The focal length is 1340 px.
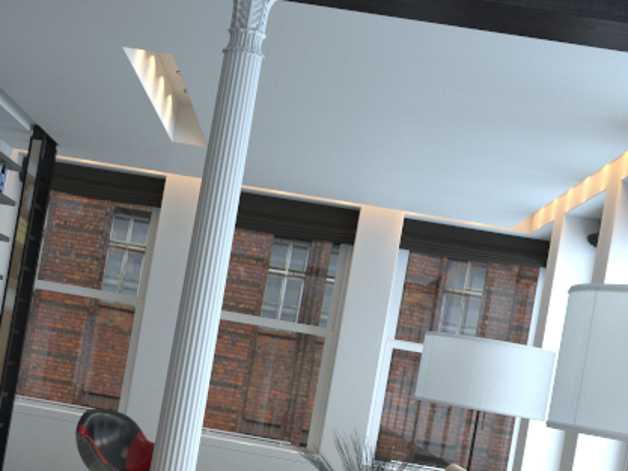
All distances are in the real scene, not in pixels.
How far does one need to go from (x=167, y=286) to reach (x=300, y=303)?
4.23ft

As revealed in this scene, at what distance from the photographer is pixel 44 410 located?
12165 mm

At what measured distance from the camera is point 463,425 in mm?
12541

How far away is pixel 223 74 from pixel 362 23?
1056 mm

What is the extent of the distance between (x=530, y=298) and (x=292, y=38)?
21.7ft

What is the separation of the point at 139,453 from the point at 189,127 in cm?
269

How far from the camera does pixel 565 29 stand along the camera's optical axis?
5.43m

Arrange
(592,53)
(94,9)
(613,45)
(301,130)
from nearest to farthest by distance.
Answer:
(613,45) < (592,53) < (94,9) < (301,130)

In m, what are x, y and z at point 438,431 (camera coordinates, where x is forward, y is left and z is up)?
(12.53, -1.17, -1.83)

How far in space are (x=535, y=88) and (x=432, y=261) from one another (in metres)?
5.92

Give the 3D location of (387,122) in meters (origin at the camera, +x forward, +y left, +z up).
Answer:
(8.33, -0.44, 0.68)

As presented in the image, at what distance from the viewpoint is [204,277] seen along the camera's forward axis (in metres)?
5.22

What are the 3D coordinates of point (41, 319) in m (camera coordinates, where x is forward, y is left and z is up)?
(12.58, 2.60, -0.80)

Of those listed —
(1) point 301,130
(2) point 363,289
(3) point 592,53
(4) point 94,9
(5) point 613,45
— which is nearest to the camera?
(5) point 613,45

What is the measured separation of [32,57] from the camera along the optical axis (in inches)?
317

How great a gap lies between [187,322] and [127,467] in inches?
228

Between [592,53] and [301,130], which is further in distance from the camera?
[301,130]

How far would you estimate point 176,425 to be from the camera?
5.16 m

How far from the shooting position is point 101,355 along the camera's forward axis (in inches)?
495

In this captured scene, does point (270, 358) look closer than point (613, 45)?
No

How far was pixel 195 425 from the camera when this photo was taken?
518 cm

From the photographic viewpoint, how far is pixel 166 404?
520 cm

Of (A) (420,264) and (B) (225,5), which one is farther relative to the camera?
(A) (420,264)
